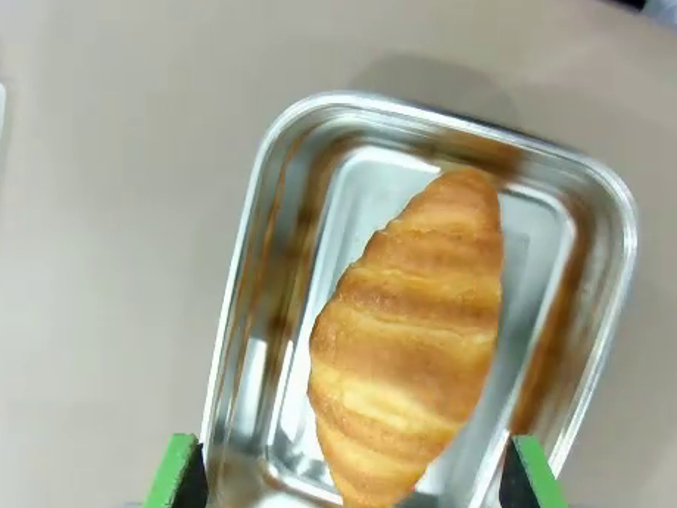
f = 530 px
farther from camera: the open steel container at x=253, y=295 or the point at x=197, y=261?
The more distant is the point at x=197, y=261.
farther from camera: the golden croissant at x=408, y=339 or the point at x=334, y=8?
The more distant is the point at x=334, y=8.
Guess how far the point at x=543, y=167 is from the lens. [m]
It's 0.159 meters away.
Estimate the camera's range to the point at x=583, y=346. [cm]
Roughly 15.8 centimeters.
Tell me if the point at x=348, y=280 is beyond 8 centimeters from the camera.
yep
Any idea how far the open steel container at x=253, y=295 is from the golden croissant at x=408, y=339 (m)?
That's roughly 0.057 meters.
